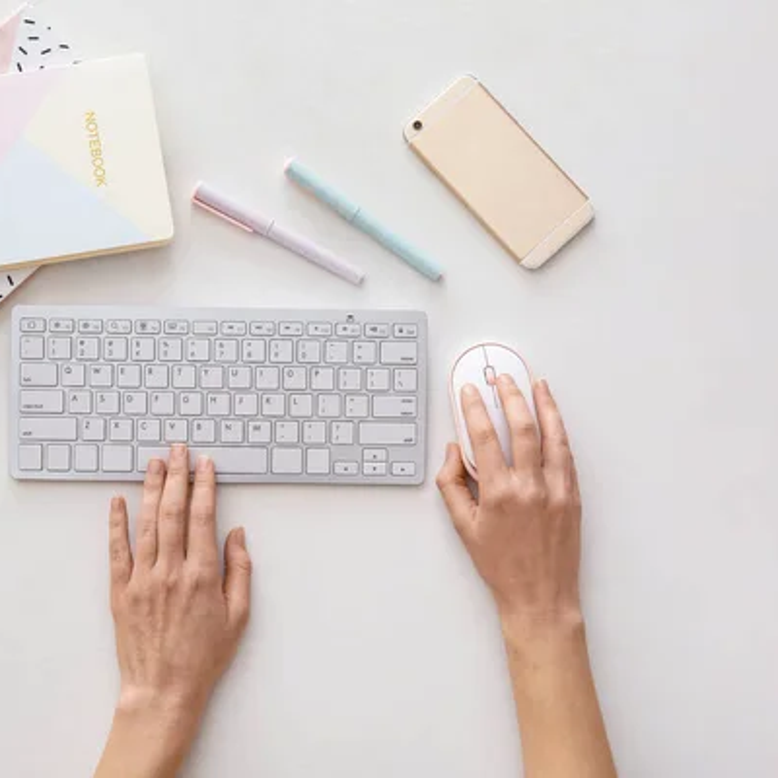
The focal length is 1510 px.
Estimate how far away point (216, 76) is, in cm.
104.8
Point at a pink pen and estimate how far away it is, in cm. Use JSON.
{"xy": [275, 232], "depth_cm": 104.3}
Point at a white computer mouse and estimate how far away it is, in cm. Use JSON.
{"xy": [485, 380], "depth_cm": 104.0}
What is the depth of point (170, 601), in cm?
103.7
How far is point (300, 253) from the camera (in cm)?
104.8
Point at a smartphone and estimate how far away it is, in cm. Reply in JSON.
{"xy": [498, 172], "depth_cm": 104.3}
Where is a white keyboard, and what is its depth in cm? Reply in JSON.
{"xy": [220, 391], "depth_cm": 104.8}
